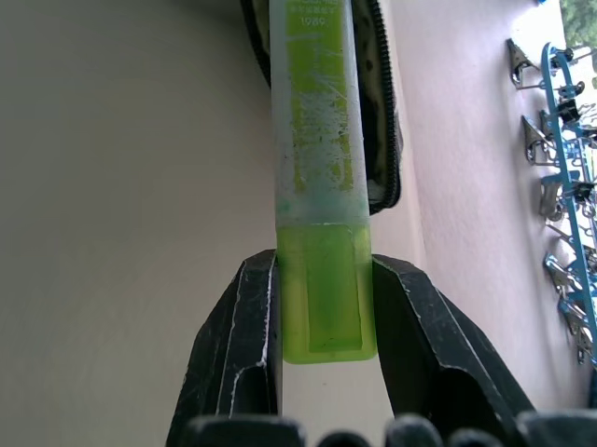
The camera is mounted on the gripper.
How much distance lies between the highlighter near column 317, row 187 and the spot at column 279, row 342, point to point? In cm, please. Best guess: 3.8 cm.
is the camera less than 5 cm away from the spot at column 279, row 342 no
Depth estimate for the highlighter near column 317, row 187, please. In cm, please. Estimated at 9.1 cm.
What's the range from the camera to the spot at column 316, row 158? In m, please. Somewhere near 0.093 m.
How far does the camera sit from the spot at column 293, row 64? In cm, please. I'd say 9.7 cm.
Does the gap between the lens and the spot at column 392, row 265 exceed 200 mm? no
